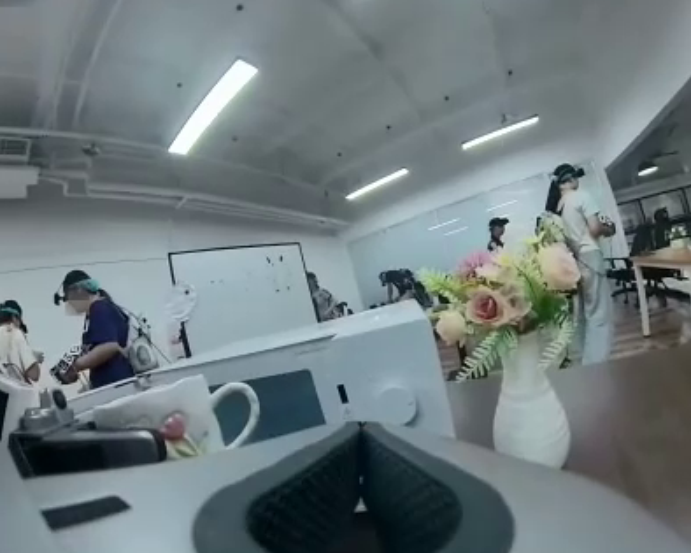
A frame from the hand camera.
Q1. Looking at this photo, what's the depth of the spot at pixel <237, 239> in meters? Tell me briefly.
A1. 4.04 m or so.

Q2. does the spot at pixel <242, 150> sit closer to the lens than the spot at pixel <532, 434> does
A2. No.

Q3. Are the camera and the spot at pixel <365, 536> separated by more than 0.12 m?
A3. Yes.

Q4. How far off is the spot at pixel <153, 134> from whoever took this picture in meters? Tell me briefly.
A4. Roughly 2.86 m.

